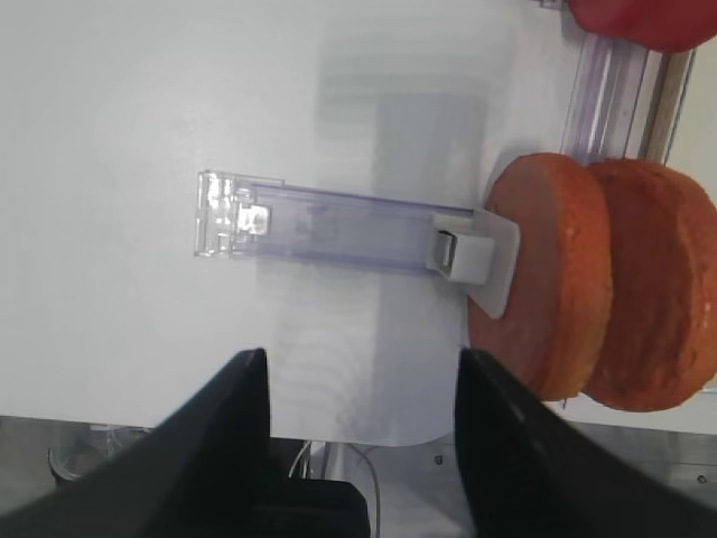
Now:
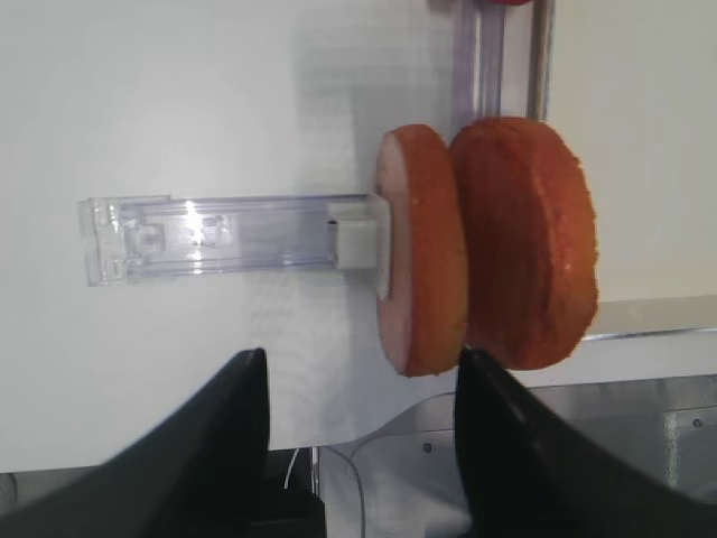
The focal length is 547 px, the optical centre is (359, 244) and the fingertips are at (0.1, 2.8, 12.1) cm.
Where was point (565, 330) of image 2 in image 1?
[689, 380]
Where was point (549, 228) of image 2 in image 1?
[692, 279]
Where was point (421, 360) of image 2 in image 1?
[546, 387]
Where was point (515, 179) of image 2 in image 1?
[656, 225]
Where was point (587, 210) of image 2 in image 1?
out of view
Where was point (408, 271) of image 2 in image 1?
[545, 297]
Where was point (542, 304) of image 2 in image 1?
[671, 352]
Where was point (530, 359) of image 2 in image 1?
[640, 401]
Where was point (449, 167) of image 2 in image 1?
[604, 204]
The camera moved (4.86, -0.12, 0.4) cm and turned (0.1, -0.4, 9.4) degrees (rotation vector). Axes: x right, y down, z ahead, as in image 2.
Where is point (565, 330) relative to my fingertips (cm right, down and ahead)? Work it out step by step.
Match in image 1: (689, 380)
Lens distortion: small
Corrected for the turn = (689, 380) rotated by (-0.1, 0.4, -9.4) degrees = (712, 325)
Disparity in x = 712 − 565 = 147 px
Pixels from centre = 712 − 359 = 353 px
Depth = (focal length × move right − pixels from centre × move ahead) ÷ disparity = (547 × 4.86 − 353 × 0.4) ÷ 147 = (2658.42 − 141.2) ÷ 147 = 2517.22 ÷ 147 = 17.1 cm
Right of the camera = (x − centre x) × depth ÷ focal length = (565 − 359) × 17.1 ÷ 547 = 6.4 cm
Down from the camera = (y − centre y) × depth ÷ focal length = (330 − 244) × 17.1 ÷ 547 = 2.7 cm
From the fingertips = (right, down, depth) − fingertips = (6.4, 2.7, 17.1) − (0.1, 2.8, 12.1) = (6.3, -0.1, 5.0) cm
Is that point where the fingertips would close? no
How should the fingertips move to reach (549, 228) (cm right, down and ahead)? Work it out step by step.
Match in image 1: (692, 279)
Lens distortion: small
Corrected for the turn = (692, 279) rotated by (-0.1, 0.4, -9.4) degrees = (699, 225)
Disparity in x = 699 − 549 = 150 px
Pixels from centre = 699 − 359 = 340 px
Depth = (focal length × move right − pixels from centre × move ahead) ÷ disparity = (547 × 4.86 − 340 × 0.4) ÷ 150 = (2658.42 − 136) ÷ 150 = 2522.42 ÷ 150 = 16.8 cm
Right of the camera = (x − centre x) × depth ÷ focal length = (549 − 359) × 16.8 ÷ 547 = 5.8 cm
Down from the camera = (y − centre y) × depth ÷ focal length = (228 − 244) × 16.8 ÷ 547 = -0.5 cm
From the fingertips = (right, down, depth) − fingertips = (5.8, -0.5, 16.8) − (0.1, 2.8, 12.1) = (5.7, -3.3, 4.7) cm
Is that point where the fingertips would close? no
